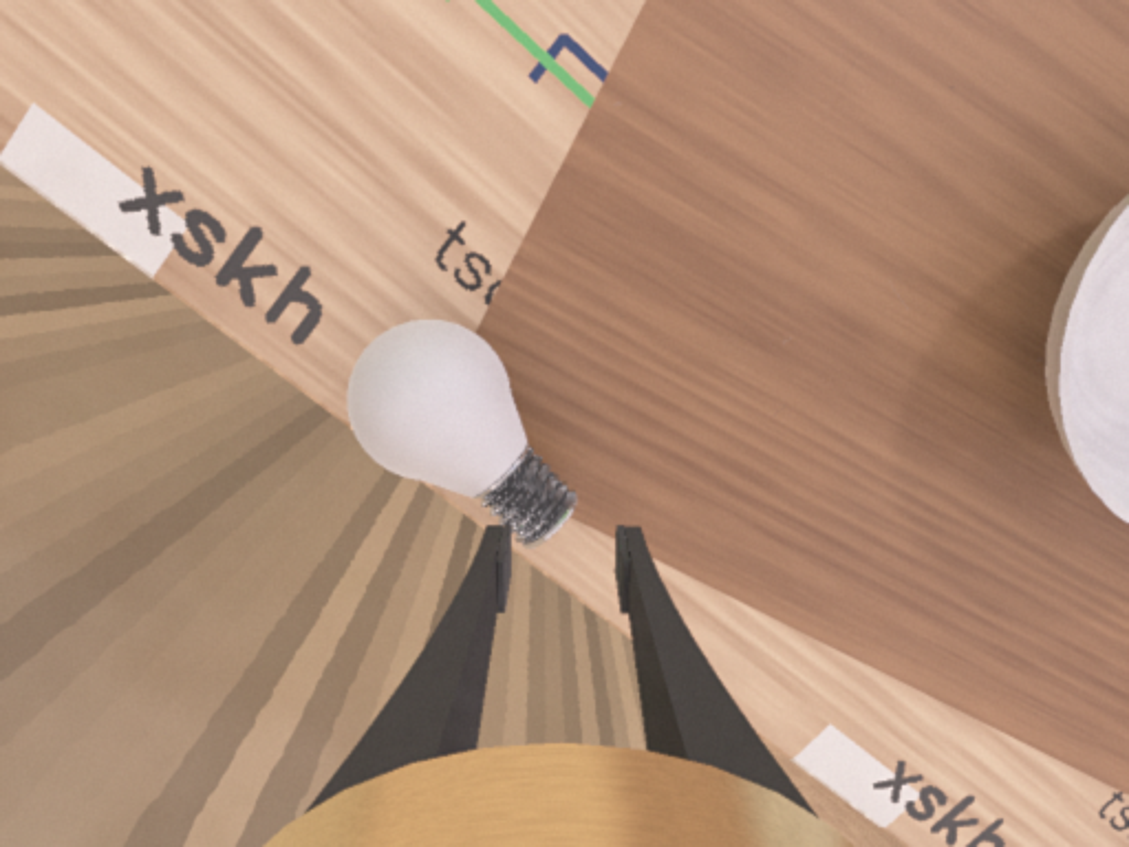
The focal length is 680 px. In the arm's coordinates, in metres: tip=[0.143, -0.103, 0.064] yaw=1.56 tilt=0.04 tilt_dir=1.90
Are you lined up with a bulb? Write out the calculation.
Bulb: pixel (455, 424)
Spot straight below the gripper: (555, 438)
Gap right in the image ≈ -0.030 m
Gap up in the image ≈ 0.018 m
Image right, in the arm's axes = (cos(yaw), sin(yaw)) = (cos(1.56), sin(1.56)) = (0.011, 1.000)
Image up, in the arm's axes = (-sin(yaw), cos(yaw)) = (-1.000, 0.011)
Move = gap right · image right + gap up · image up = -0.030 · (0.011, 1.000) + 0.018 · (-1.000, 0.011) = (-0.018, -0.030) m
New position = tip + move = (0.143, -0.103) + (-0.018, -0.030) = (0.125, -0.133) m
Length of the move = √((-0.018)² + (-0.030)²) = 0.035 m
Lined up (within 0.02 m)? 0.035 ≥ 0.02, so no
